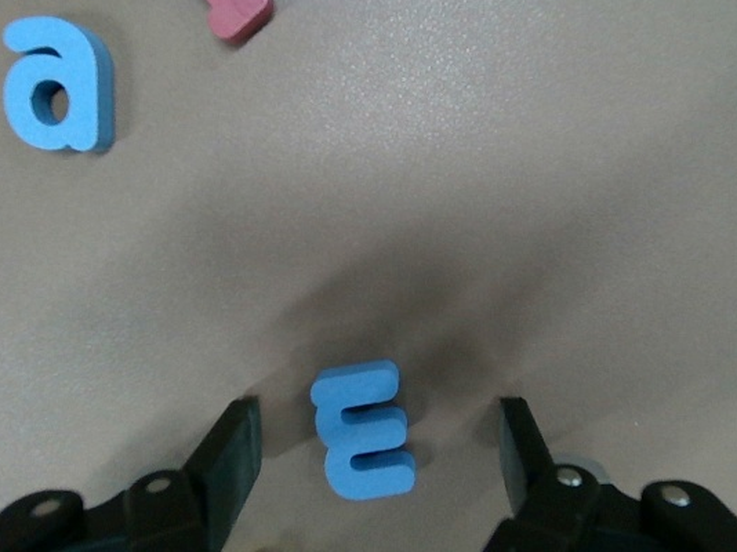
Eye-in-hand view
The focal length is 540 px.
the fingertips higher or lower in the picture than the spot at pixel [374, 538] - higher
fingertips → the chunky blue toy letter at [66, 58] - 130 mm
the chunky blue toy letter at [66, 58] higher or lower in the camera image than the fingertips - higher
